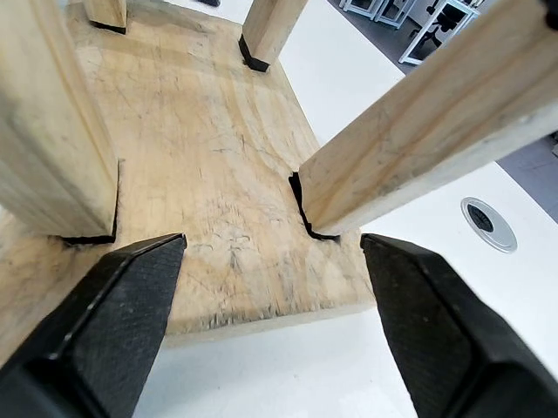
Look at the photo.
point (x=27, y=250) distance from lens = 8.5 centimeters
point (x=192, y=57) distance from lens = 17.4 centimeters
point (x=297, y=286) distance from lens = 10.8 centimeters
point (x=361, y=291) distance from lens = 11.8 centimeters
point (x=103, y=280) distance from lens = 6.1 centimeters
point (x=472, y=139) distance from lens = 6.7 centimeters
